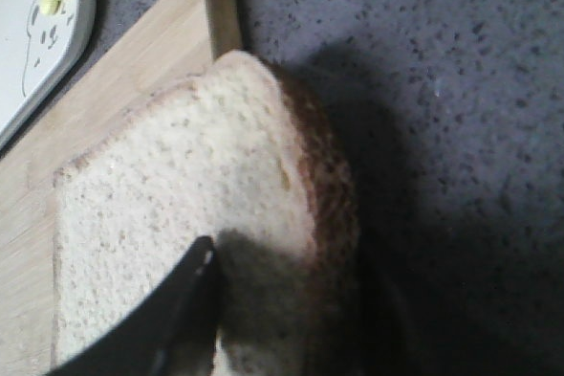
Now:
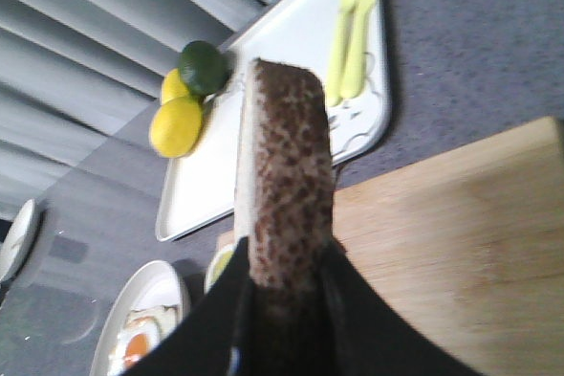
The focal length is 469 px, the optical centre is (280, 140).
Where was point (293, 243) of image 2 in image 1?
moved
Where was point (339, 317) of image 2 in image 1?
on the gripper
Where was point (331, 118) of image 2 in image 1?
[52, 30]
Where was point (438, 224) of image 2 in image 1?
[111, 135]
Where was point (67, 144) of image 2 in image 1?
out of view
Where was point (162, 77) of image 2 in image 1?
out of view
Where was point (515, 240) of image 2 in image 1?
hidden
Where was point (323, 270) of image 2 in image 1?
on the gripper
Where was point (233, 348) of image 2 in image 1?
on the gripper
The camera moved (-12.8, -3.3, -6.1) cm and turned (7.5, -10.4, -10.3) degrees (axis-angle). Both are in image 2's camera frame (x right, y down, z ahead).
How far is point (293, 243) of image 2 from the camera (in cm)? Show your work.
Match in image 1: it moved, so can't triangulate
Depth ≈ 9.0 cm
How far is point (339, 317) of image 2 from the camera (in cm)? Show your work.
Match in image 1: it moves with the camera, so can't triangulate
Depth ≈ 7.6 cm
